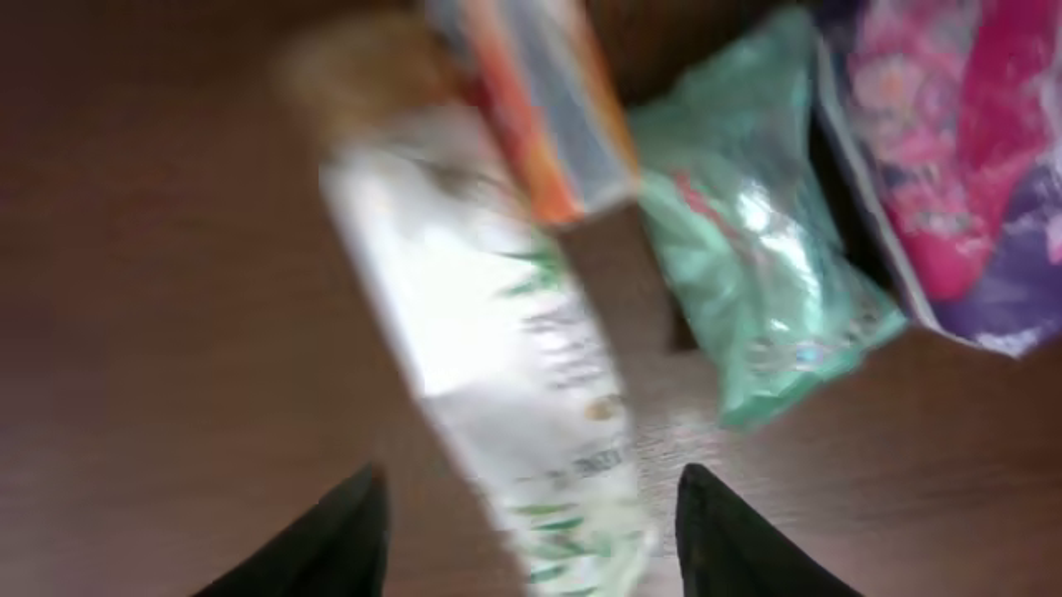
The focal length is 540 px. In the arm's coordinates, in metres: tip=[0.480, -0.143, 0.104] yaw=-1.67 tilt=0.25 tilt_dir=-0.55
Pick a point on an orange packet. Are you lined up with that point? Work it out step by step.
Orange packet: pixel (556, 115)
Where the gripper would land: (500, 361)
Error right in the picture ≈ 0.013 m
Error up in the picture ≈ 0.072 m
Picture right, in the arm's axes = (cos(yaw), sin(yaw)) = (cos(-1.67), sin(-1.67)) = (-0.099, -0.995)
Picture up, in the arm's axes = (-sin(yaw), cos(yaw)) = (0.995, -0.099)
Move = error right * picture right + error up * picture up = 0.013 * (-0.099, -0.995) + 0.072 * (0.995, -0.099) = (0.070, -0.020) m
New position = tip + move = (0.480, -0.143) + (0.070, -0.020) = (0.550, -0.163) m
Distance to move = sqrt(0.070^2 + (-0.020)^2) = 0.073 m
Lined up (within 0.02 m)? 0.073 >= 0.02, so no
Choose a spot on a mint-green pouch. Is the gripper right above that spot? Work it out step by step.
Mint-green pouch: pixel (755, 284)
Where the gripper would land: (500, 361)
Error right in the picture ≈ 0.082 m
Error up in the picture ≈ 0.023 m
Picture right, in the arm's axes = (cos(yaw), sin(yaw)) = (cos(-1.67), sin(-1.67)) = (-0.099, -0.995)
Picture up, in the arm's axes = (-sin(yaw), cos(yaw)) = (0.995, -0.099)
Move = error right * picture right + error up * picture up = 0.082 * (-0.099, -0.995) + 0.023 * (0.995, -0.099) = (0.015, -0.084) m
New position = tip + move = (0.480, -0.143) + (0.015, -0.084) = (0.495, -0.227) m
Distance to move = sqrt(0.015^2 + (-0.084)^2) = 0.085 m
Lined up (within 0.02 m)? 0.085 >= 0.02, so no
